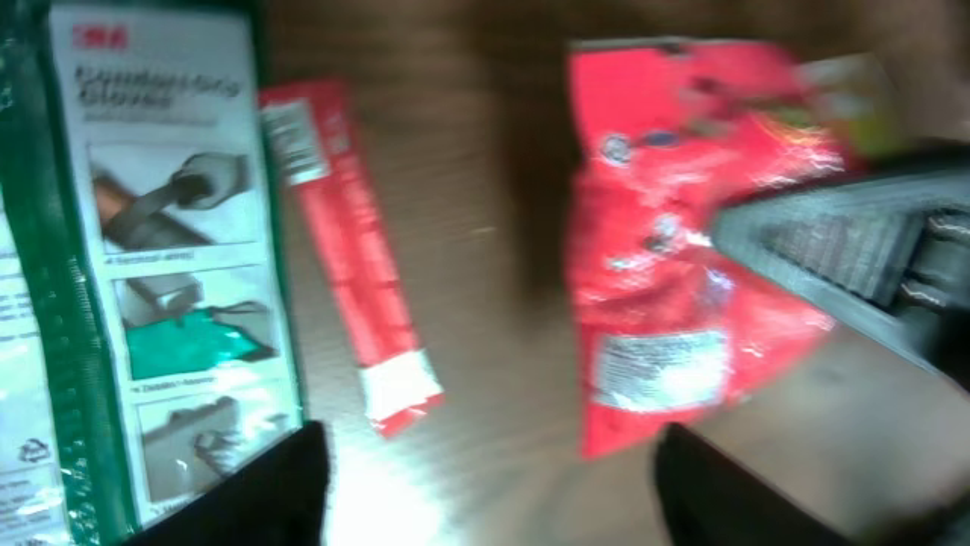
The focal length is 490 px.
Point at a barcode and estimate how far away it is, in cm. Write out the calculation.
Pixel: (294, 141)
Endpoints: (283, 104), (309, 180)
Span in pixels = √((309 - 283)² + (180 - 104)²) = 80 px
True span ≈ 3.2 cm
Depth = focal length · true span / span in pixels = 490 · 3.2 / 80 = 19.6 cm
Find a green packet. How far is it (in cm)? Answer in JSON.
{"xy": [140, 196], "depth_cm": 17.3}
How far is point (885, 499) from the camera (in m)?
0.401
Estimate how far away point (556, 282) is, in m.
0.262
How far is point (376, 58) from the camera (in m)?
0.216
